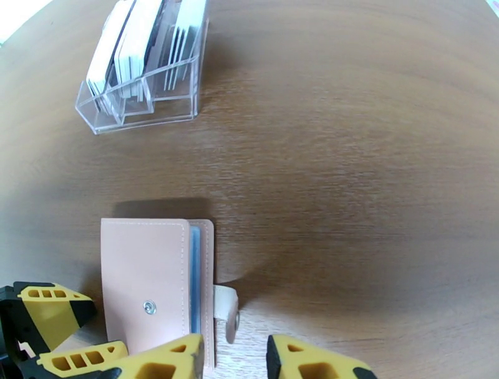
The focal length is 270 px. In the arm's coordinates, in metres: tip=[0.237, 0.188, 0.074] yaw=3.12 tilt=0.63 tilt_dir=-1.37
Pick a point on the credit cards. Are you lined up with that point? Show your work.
Credit cards: at (144, 43)
Where the gripper would land if lowered straight down: (266, 299)
Error right in the picture: about -0.057 m
Error up in the picture: about 0.142 m
Picture right, in the arm's axes = (cos(yaw), sin(yaw)) = (cos(3.12), sin(3.12)) = (-1.000, 0.022)
Picture up, in the arm's axes = (-sin(yaw), cos(yaw)) = (-0.022, -1.000)
Move = error right * picture right + error up * picture up = -0.057 * (-1.000, 0.022) + 0.142 * (-0.022, -1.000) = (0.054, -0.143) m
Goal = tip + move = (0.237, 0.188) + (0.054, -0.143) = (0.291, 0.045) m
Length of the move = sqrt(0.054^2 + (-0.143)^2) = 0.153 m
Lined up (within 0.02 m)? 0.153 >= 0.02, so no
